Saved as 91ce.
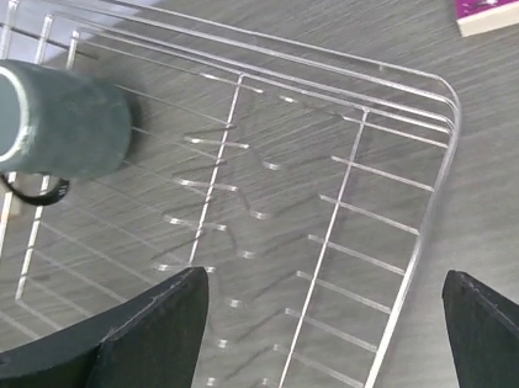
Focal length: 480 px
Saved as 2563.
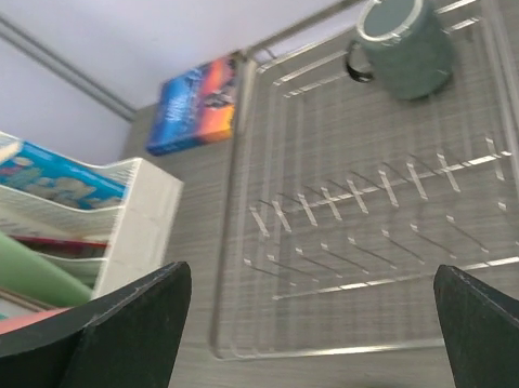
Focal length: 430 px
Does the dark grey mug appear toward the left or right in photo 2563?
right
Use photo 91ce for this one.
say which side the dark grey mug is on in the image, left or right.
left
